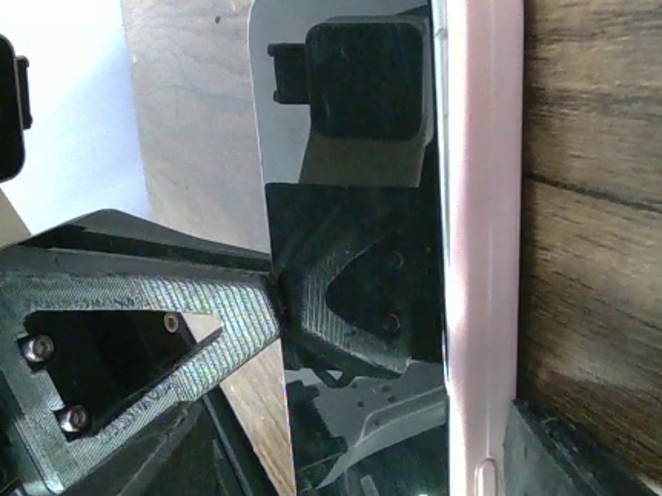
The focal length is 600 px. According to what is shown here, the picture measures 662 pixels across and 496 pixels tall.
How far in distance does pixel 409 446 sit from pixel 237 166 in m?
0.17

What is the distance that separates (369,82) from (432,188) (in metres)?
0.02

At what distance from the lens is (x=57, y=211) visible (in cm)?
62.3

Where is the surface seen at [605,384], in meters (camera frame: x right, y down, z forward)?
(0.038, 0.019, 0.082)

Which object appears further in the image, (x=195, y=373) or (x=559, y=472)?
(x=195, y=373)

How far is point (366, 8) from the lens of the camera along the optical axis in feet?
0.31

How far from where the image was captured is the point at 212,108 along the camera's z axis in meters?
0.27

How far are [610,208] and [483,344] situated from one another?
28 millimetres

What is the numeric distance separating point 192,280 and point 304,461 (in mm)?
57

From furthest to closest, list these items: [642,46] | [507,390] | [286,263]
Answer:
[286,263]
[507,390]
[642,46]

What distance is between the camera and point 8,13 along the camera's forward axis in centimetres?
55.9

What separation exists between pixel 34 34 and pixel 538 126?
61.0 centimetres

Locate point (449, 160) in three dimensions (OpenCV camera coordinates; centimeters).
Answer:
(1.7, -1.2, 8.3)

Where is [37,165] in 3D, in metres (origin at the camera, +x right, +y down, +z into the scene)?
(-0.294, -0.084, 0.604)

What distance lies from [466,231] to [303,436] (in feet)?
0.30

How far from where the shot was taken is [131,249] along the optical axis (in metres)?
0.17

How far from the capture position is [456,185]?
0.272 feet

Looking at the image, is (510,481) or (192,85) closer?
(510,481)

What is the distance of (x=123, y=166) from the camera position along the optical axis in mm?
637

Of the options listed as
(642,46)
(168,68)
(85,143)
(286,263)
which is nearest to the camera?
(642,46)

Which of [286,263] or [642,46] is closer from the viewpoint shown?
[642,46]

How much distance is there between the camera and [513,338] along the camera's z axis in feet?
0.30

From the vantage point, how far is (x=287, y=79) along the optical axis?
123 mm
